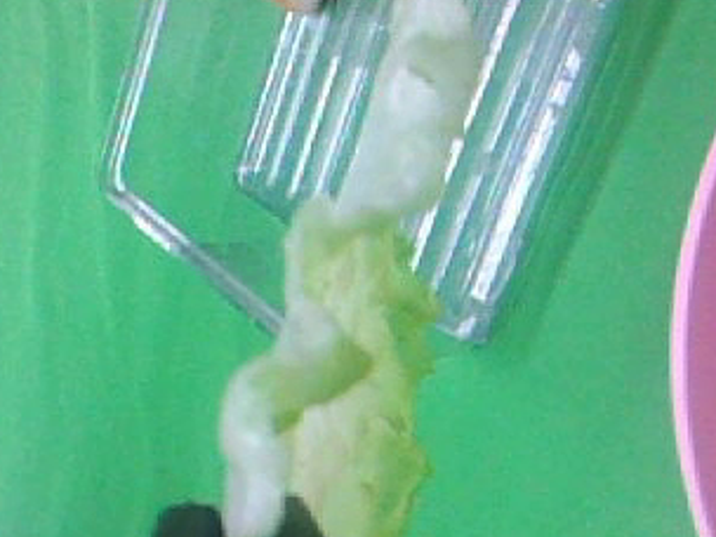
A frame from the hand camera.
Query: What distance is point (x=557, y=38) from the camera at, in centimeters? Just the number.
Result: 30.4
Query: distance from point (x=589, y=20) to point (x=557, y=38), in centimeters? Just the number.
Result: 1.0
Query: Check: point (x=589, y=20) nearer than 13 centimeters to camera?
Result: no
